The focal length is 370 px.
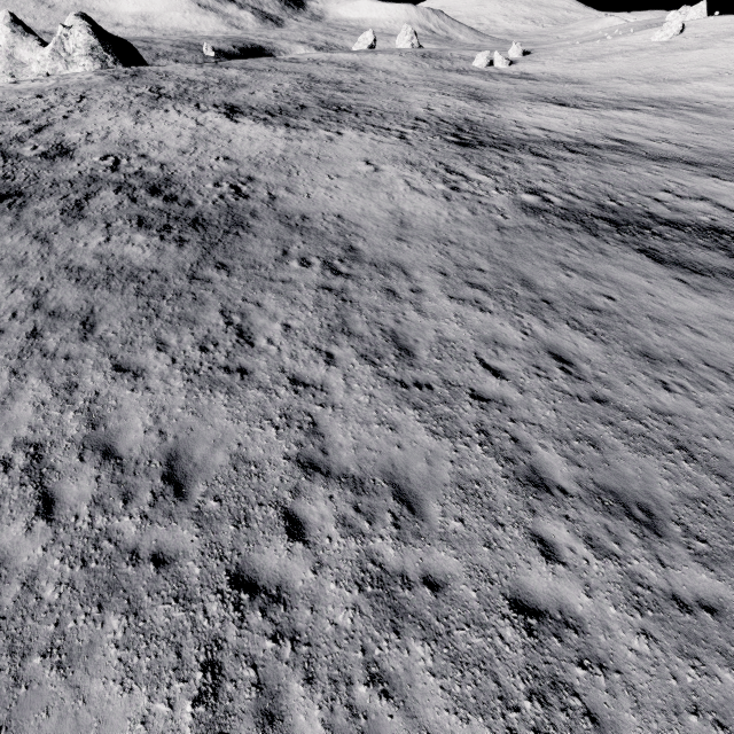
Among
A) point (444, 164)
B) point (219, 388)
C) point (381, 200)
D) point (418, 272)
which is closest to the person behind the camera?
point (219, 388)

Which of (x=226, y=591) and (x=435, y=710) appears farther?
(x=226, y=591)

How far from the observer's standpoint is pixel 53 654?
15.4 feet

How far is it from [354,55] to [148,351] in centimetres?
8484

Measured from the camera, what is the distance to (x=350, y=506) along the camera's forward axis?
20.7ft

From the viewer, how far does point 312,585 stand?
17.7 ft

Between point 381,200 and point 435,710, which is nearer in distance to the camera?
point 435,710

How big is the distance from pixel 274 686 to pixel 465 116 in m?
42.0

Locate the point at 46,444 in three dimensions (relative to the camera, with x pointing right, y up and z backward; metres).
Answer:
(-6.02, -1.45, -6.89)

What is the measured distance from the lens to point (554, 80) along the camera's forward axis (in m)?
54.4

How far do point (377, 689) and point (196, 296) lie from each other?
10.0m

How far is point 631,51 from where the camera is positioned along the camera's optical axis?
61.2 m

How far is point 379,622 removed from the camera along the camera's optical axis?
512 centimetres

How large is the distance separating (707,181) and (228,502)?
31407 mm

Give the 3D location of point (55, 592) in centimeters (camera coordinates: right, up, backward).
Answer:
(-440, -318, -518)

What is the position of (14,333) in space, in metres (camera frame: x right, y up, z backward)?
(-8.77, 0.84, -9.12)

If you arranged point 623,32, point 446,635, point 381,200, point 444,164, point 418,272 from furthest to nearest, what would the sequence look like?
point 623,32, point 444,164, point 381,200, point 418,272, point 446,635

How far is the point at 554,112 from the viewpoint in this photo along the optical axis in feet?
121

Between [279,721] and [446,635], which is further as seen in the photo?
[446,635]

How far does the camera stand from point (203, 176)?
60.6 feet

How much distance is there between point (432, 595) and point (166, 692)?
141 inches

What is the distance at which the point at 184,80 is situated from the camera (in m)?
40.8

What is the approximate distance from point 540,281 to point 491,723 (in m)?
11.6
